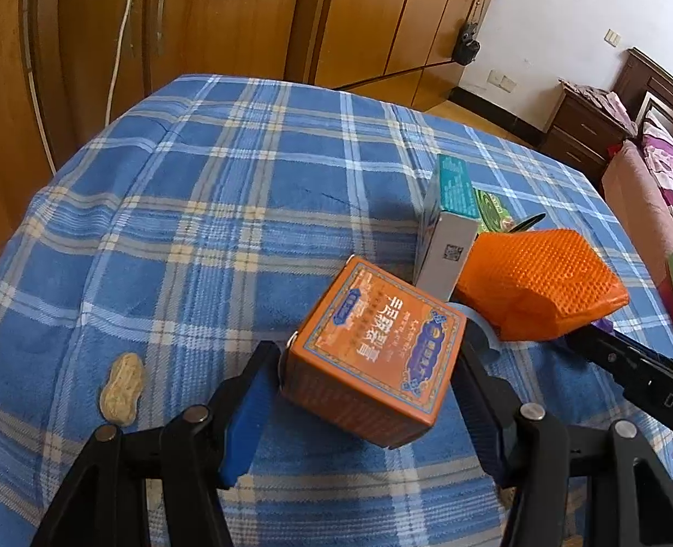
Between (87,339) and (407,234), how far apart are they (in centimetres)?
19.5

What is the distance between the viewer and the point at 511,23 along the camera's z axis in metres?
1.397

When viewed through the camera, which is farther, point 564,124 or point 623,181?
point 564,124

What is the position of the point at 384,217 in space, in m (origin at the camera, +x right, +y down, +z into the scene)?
(0.031, -0.037, 0.218)

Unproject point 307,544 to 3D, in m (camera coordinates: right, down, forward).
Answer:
(-0.014, 0.104, 0.098)

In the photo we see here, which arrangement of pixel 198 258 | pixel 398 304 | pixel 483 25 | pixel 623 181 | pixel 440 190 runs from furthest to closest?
pixel 483 25 → pixel 623 181 → pixel 198 258 → pixel 440 190 → pixel 398 304

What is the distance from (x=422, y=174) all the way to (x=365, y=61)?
0.826 metres

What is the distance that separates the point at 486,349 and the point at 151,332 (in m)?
0.162

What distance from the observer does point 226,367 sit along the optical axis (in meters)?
0.139

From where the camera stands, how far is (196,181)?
20.7cm

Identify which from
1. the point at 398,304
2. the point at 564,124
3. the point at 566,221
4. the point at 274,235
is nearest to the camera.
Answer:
the point at 398,304

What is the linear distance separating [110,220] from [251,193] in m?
0.094

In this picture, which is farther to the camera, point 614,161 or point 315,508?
point 614,161

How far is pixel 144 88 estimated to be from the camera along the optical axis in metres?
0.560

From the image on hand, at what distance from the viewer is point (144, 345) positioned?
0.135 meters

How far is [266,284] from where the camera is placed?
6.68 inches

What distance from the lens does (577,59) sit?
51.00 inches

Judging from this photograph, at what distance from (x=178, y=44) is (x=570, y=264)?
733 millimetres

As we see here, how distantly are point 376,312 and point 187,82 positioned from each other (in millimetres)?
354

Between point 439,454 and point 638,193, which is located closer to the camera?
point 439,454

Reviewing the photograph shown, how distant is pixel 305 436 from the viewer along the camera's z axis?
0.126 meters

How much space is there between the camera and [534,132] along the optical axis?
175.7 cm

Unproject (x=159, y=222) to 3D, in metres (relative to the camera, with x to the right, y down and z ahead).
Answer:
(-0.107, -0.029, 0.179)
